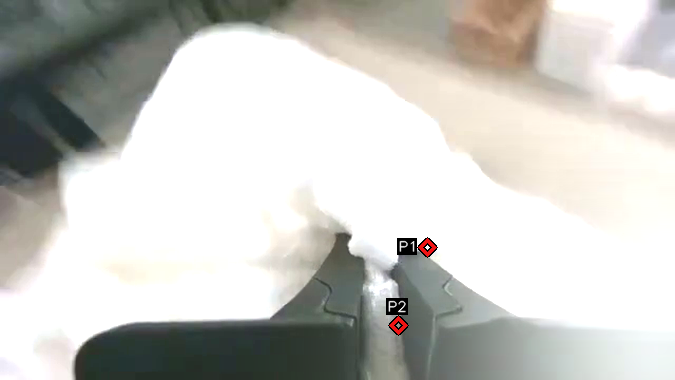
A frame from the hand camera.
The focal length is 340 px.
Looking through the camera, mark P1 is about 9.7 centimetres away.
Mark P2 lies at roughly 8.1 centimetres from the camera.
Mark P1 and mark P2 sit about 2.5 centimetres from each other.
